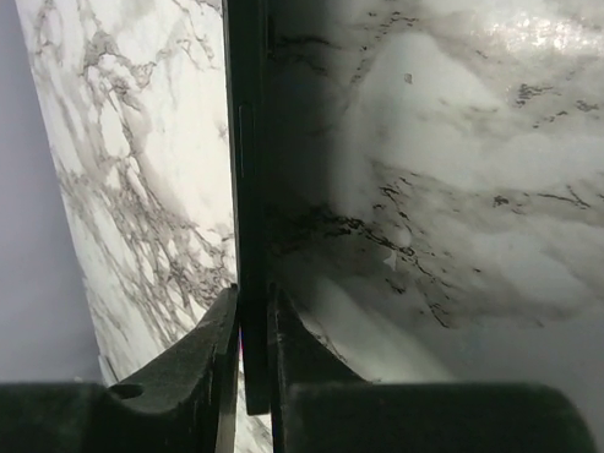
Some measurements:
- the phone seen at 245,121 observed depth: 11.8 centimeters
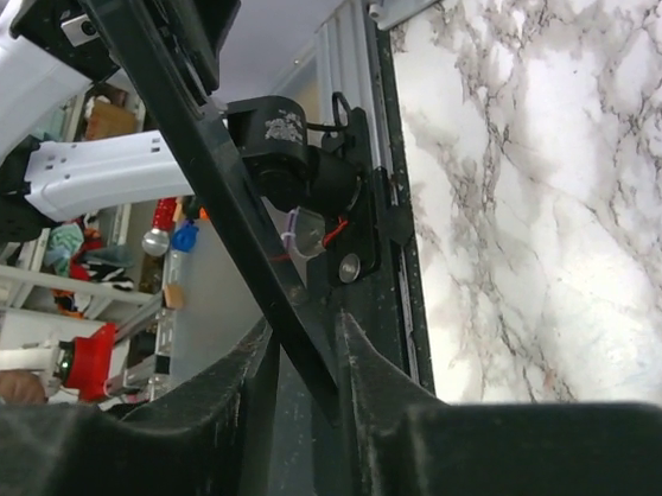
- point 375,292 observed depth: 43.7 centimeters
